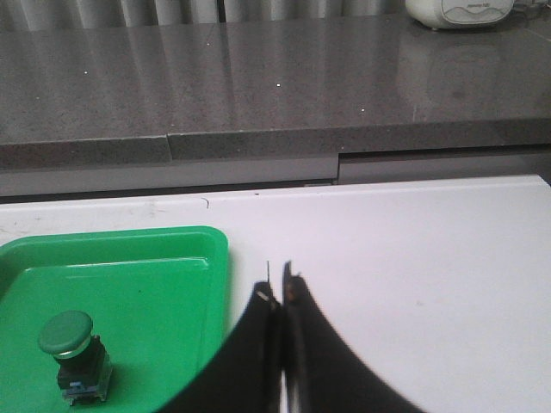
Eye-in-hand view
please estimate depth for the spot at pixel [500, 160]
Somewhere near 59.0 cm.
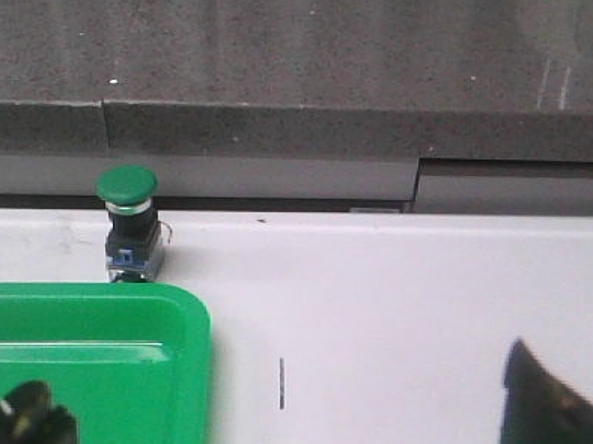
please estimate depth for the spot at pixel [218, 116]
Somewhere near 50.7 cm.
